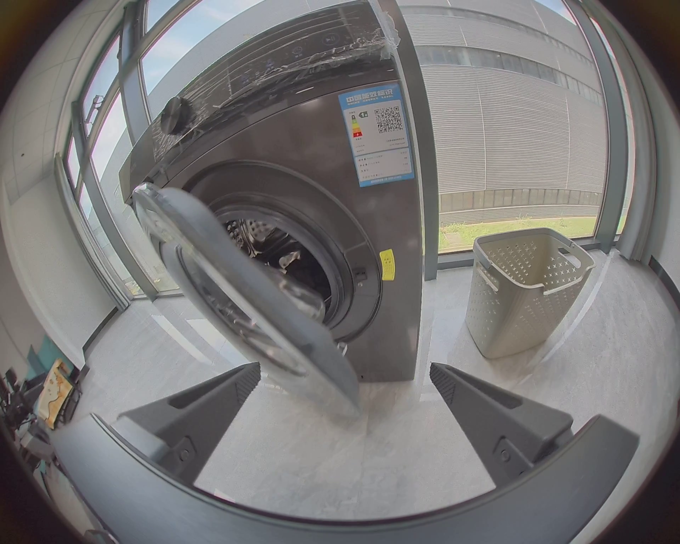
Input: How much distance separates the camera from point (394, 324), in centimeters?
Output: About 35cm.
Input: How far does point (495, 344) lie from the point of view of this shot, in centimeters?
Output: The depth is 44cm.
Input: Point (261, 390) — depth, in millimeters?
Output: Depth: 612mm.
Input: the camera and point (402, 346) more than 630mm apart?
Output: no
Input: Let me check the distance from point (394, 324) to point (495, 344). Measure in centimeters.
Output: Roughly 40cm.
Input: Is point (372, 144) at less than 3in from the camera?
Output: no
